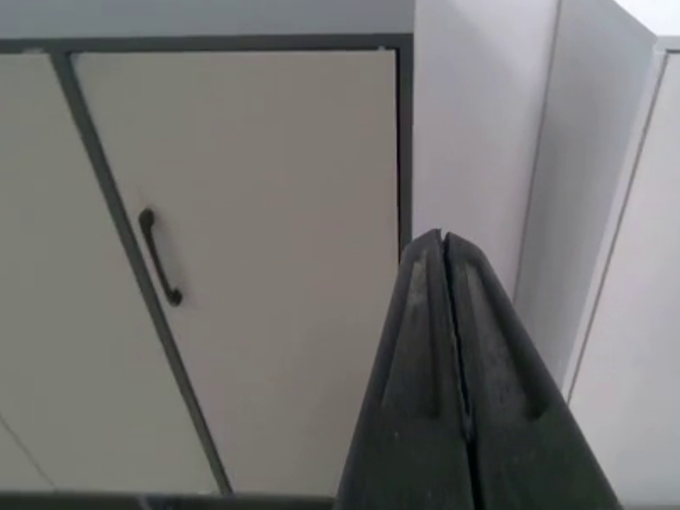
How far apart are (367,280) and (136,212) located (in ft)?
0.52

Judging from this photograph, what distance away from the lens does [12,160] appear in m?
0.36

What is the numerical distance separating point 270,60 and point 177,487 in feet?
1.56

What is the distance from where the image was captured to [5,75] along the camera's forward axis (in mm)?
331

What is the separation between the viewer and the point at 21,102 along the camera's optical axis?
1.113 feet

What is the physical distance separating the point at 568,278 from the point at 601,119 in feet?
0.42

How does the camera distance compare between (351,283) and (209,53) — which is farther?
(351,283)

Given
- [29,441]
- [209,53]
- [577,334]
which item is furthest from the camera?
[29,441]

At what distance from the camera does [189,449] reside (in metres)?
0.55

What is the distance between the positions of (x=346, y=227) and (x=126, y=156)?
0.14 meters

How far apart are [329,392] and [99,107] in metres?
0.28

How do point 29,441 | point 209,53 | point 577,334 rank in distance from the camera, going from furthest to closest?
point 29,441
point 577,334
point 209,53

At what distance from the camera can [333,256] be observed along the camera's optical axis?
1.260 feet

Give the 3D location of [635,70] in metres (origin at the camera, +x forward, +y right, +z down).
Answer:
(0.292, 0.163, -0.102)

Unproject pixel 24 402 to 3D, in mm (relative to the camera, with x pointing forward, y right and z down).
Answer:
(522, -281, 133)

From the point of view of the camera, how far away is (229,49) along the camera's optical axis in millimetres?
308

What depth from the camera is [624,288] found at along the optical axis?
363 millimetres

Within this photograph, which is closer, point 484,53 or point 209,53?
point 209,53

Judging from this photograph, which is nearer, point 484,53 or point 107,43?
point 107,43

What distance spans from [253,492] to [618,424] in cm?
37.7

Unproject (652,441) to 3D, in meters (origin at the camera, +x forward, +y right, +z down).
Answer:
(0.469, 0.284, 0.170)

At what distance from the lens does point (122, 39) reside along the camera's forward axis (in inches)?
12.36

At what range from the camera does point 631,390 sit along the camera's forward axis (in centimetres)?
42.9
